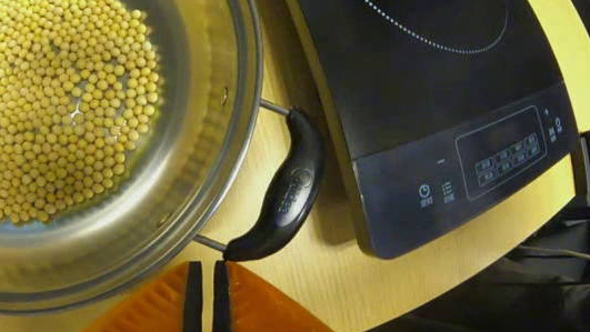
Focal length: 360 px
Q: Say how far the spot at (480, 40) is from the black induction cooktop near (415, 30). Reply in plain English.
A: Close to 2.6 inches.
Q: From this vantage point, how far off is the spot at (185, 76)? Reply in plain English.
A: Close to 7.4 inches.
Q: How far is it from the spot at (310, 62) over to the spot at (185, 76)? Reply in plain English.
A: Looks like 2.9 inches.
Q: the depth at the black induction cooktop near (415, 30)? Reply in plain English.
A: It's roughly 8.3 inches from the lens.
